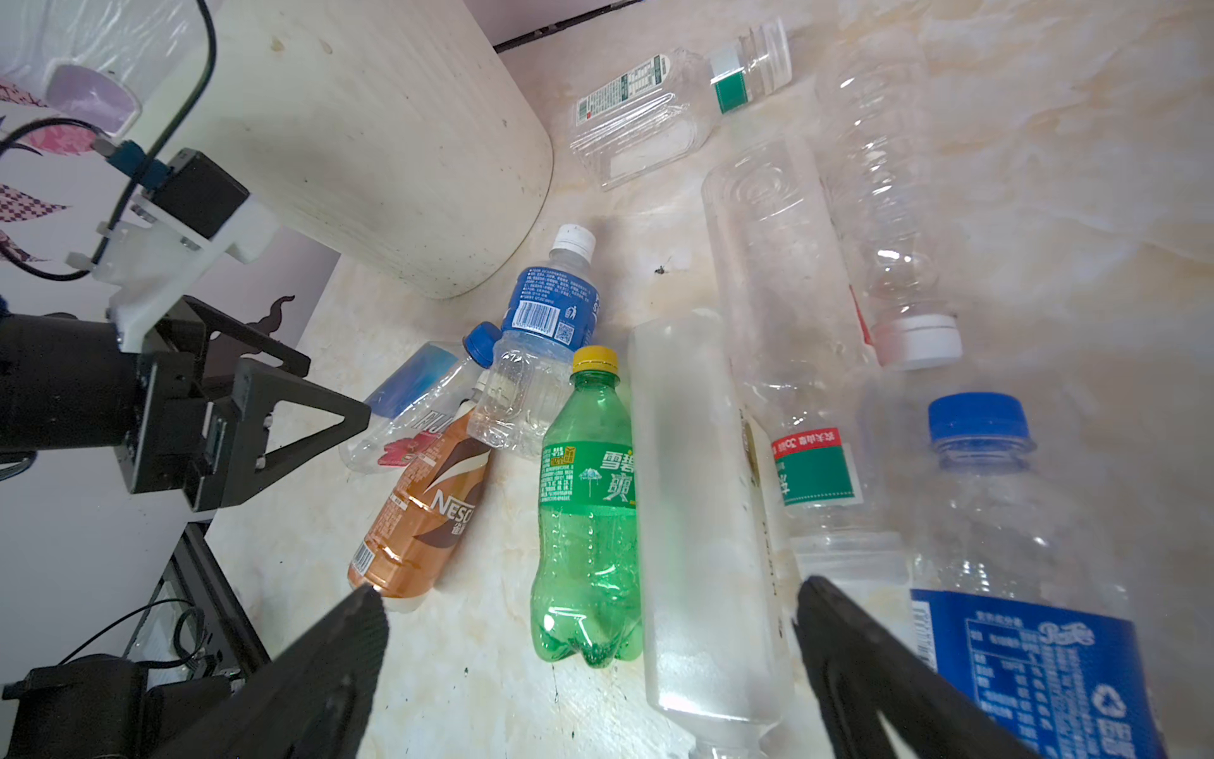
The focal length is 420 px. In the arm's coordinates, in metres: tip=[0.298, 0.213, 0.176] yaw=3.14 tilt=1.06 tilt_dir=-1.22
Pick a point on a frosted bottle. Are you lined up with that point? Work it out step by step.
Frosted bottle: at (696, 525)
Where the gripper would land if it went straight down: (720, 602)
Error right in the picture ≈ -0.006 m
Error up in the picture ≈ 0.028 m
Picture right, in the arm's axes = (cos(yaw), sin(yaw)) = (cos(3.14), sin(3.14)) = (-1.000, 0.002)
Picture up, in the arm's axes = (-sin(yaw), cos(yaw)) = (-0.002, -1.000)
Move = error right × picture right + error up × picture up = -0.006 × (-1.000, 0.002) + 0.028 × (-0.002, -1.000) = (0.006, -0.028) m
Goal = tip + move = (0.298, 0.213) + (0.006, -0.028) = (0.304, 0.185) m
Length of the move = √(0.006² + (-0.028)²) = 0.029 m
Lined up (within 0.02 m)? 0.029 ≥ 0.02, so no
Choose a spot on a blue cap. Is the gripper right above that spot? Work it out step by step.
Blue cap: at (979, 417)
Where the gripper would land if it went straight down: (720, 602)
Error right in the picture ≈ 0.108 m
Error up in the picture ≈ 0.058 m
Picture right, in the arm's axes = (cos(yaw), sin(yaw)) = (cos(3.14), sin(3.14)) = (-1.000, 0.002)
Picture up, in the arm's axes = (-sin(yaw), cos(yaw)) = (-0.002, -1.000)
Move = error right × picture right + error up × picture up = 0.108 × (-1.000, 0.002) + 0.058 × (-0.002, -1.000) = (-0.108, -0.058) m
Goal = tip + move = (0.298, 0.213) + (-0.108, -0.058) = (0.190, 0.155) m
Length of the move = √((-0.108)² + (-0.058)²) = 0.123 m
Lined up (within 0.02 m)? 0.123 ≥ 0.02, so no
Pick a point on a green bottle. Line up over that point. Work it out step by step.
Green bottle: at (588, 513)
Where the gripper would land if it went straight down: (720, 602)
Error right in the picture ≈ -0.061 m
Error up in the picture ≈ 0.038 m
Picture right, in the arm's axes = (cos(yaw), sin(yaw)) = (cos(3.14), sin(3.14)) = (-1.000, 0.002)
Picture up, in the arm's axes = (-sin(yaw), cos(yaw)) = (-0.002, -1.000)
Move = error right × picture right + error up × picture up = -0.061 × (-1.000, 0.002) + 0.038 × (-0.002, -1.000) = (0.061, -0.038) m
Goal = tip + move = (0.298, 0.213) + (0.061, -0.038) = (0.359, 0.175) m
Length of the move = √(0.061² + (-0.038)²) = 0.072 m
Lined up before moving (within 0.02 m)? 0.072 ≥ 0.02, so no
